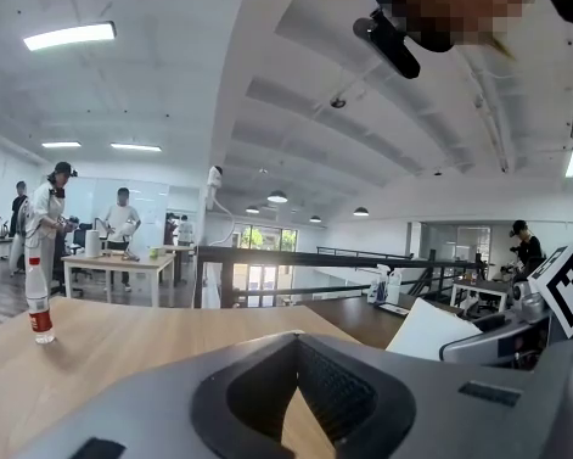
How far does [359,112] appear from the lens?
305.2 cm

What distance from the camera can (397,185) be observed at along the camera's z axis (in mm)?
5202

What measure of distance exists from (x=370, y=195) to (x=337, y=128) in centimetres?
308.5

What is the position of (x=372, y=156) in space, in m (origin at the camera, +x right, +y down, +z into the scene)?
(2.266, -1.980, 4.444)

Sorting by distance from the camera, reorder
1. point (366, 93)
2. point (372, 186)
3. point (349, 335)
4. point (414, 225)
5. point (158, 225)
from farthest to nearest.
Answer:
point (372, 186)
point (414, 225)
point (158, 225)
point (366, 93)
point (349, 335)

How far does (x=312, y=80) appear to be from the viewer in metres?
2.477

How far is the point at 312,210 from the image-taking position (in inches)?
236.38

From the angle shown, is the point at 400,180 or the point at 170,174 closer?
the point at 170,174

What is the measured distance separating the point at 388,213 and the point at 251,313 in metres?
5.679

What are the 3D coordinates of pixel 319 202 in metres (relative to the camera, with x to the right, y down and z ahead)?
(1.141, -0.948, 6.331)

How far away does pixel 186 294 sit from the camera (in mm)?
2919

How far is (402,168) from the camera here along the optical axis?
184.24 inches

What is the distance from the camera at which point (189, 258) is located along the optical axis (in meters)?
4.594

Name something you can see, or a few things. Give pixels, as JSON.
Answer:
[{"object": "red label", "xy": [41, 319]}]

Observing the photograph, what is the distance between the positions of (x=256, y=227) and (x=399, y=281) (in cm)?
475.6

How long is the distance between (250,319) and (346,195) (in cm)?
627.5

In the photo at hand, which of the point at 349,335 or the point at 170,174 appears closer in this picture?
the point at 349,335

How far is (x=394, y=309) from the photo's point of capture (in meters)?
0.863
